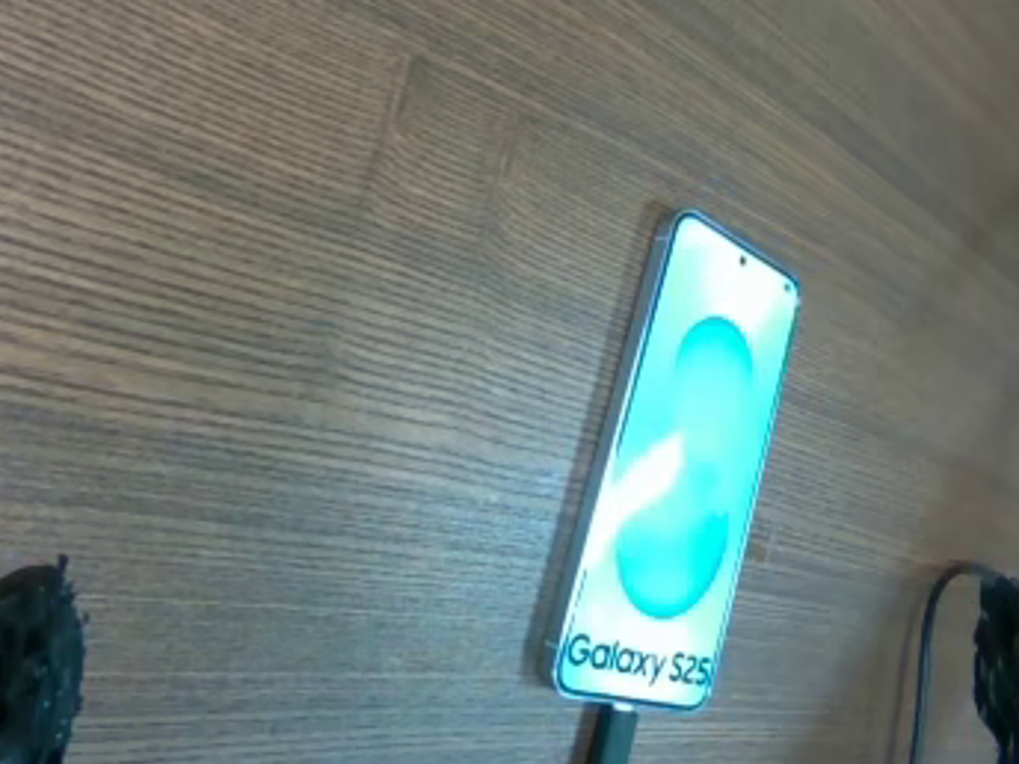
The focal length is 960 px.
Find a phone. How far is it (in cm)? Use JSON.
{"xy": [718, 300], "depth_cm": 30.6}
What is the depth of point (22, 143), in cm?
18.0
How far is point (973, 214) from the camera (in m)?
0.446
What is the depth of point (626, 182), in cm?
28.9
